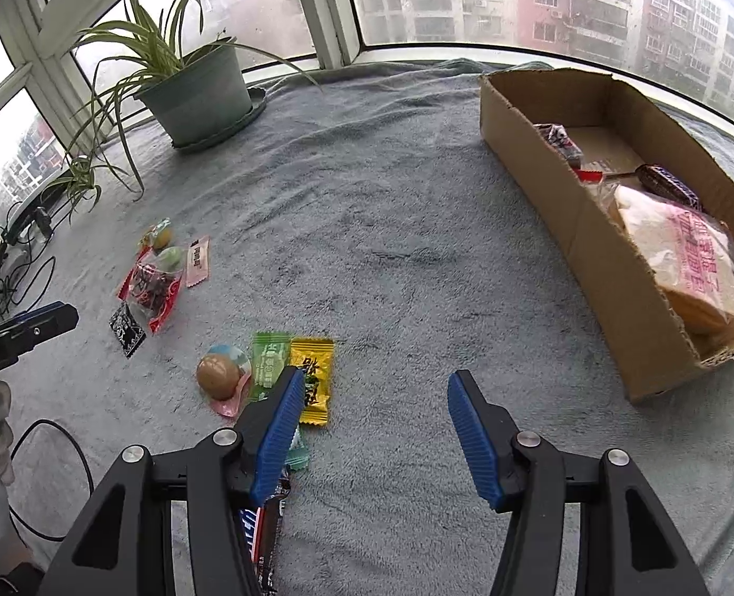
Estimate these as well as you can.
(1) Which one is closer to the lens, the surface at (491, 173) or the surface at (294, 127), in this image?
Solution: surface at (491, 173)
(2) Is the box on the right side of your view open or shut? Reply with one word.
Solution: Open
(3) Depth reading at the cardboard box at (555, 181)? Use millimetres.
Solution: 153
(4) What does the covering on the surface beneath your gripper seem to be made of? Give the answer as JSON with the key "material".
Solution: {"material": "fabric"}
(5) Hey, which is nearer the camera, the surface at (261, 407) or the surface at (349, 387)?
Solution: surface at (261, 407)
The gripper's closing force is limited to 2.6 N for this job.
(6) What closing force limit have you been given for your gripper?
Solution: My gripper's closing force is limited to 2.6 N.
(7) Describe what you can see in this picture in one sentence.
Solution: Two gripper fingers with blue pads reach over a grey cloth-covered surface by some windows, with wrapped snacks on the left, a potted plant at the back and a box holding more packaged food on the right.
